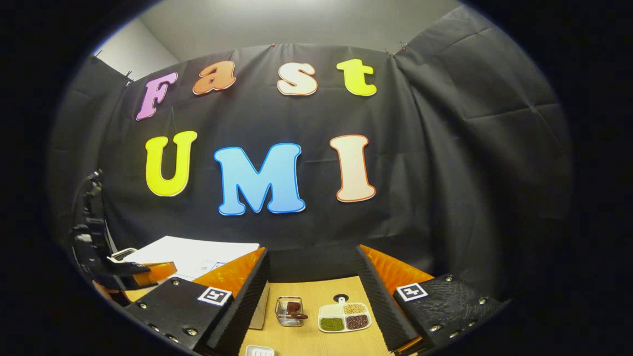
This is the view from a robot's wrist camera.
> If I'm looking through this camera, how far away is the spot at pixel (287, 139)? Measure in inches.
27.2 in
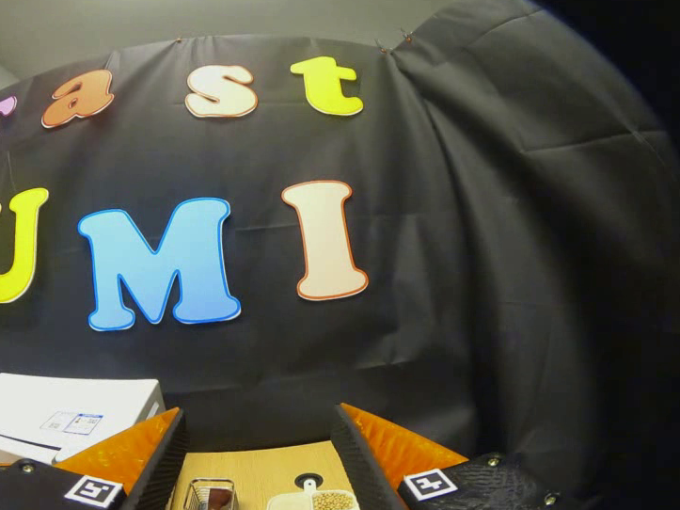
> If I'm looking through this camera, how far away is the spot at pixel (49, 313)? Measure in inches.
16.6 in
